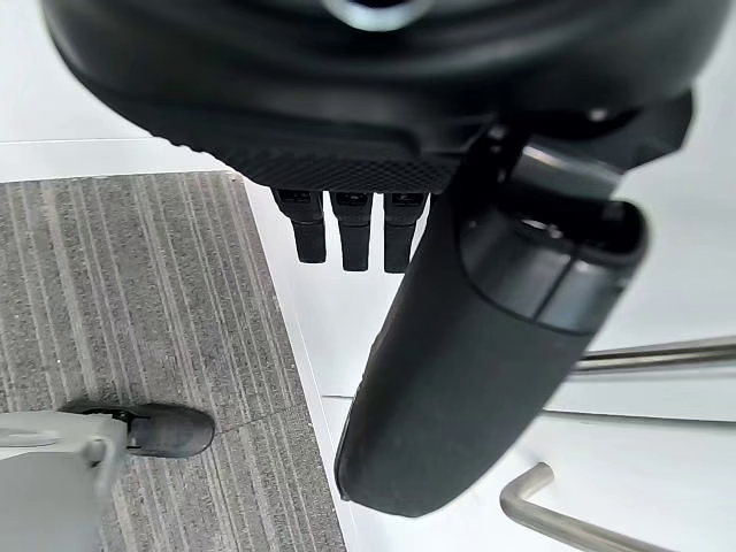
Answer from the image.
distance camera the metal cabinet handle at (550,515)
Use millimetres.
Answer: 145
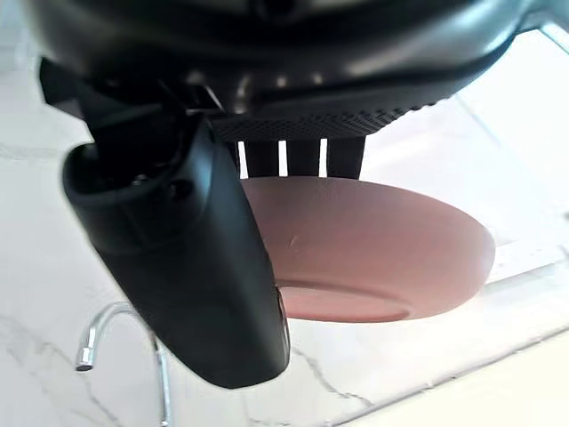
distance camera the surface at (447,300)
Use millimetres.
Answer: 125
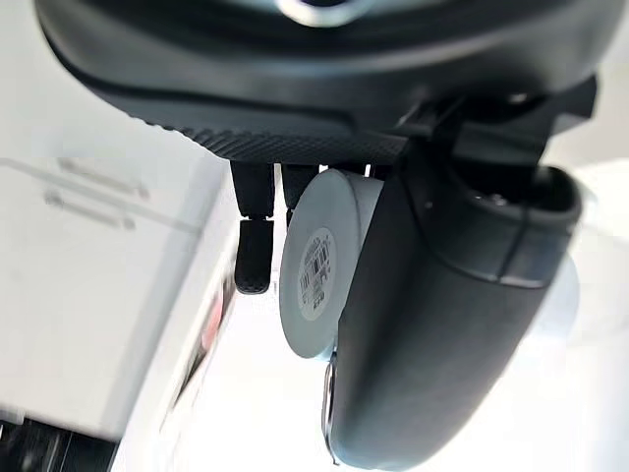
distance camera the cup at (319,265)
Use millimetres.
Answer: 101
